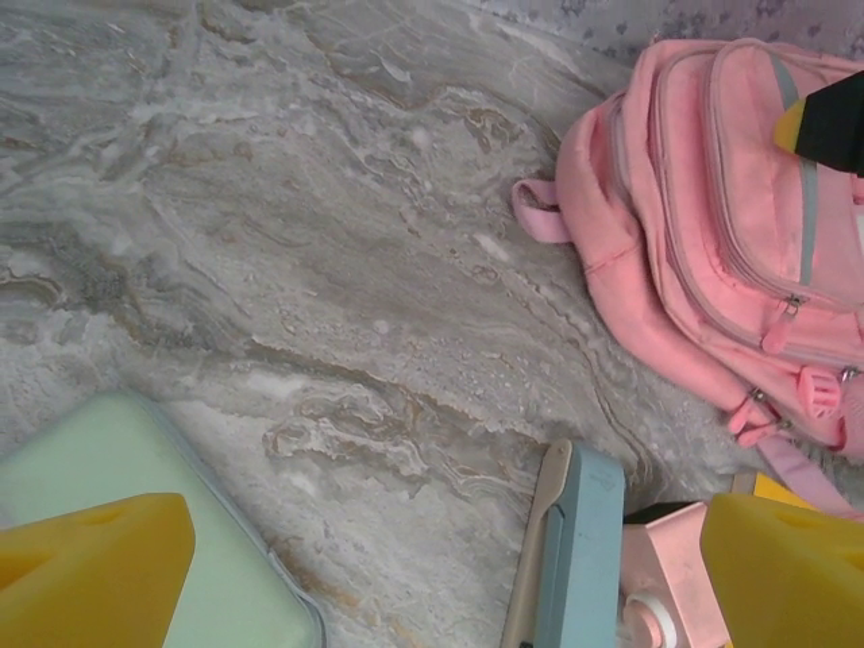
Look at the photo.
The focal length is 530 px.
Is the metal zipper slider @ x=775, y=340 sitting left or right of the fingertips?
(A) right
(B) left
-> A
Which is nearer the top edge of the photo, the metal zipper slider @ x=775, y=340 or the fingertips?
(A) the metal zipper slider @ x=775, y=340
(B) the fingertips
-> A
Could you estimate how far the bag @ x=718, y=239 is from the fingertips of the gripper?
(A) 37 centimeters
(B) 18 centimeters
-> A
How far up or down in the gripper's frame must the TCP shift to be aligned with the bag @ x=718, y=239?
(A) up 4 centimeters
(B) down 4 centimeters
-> B
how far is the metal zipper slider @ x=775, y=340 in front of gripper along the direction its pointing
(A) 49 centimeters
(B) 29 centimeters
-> B
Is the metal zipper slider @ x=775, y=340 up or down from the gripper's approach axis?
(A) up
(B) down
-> B
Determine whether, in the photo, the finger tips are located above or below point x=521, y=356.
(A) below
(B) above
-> A
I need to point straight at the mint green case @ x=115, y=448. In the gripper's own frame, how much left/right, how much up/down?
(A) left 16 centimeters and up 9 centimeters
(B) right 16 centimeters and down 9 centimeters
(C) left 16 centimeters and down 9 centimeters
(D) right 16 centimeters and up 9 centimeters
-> C
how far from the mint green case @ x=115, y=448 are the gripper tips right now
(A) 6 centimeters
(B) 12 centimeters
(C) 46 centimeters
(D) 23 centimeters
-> D
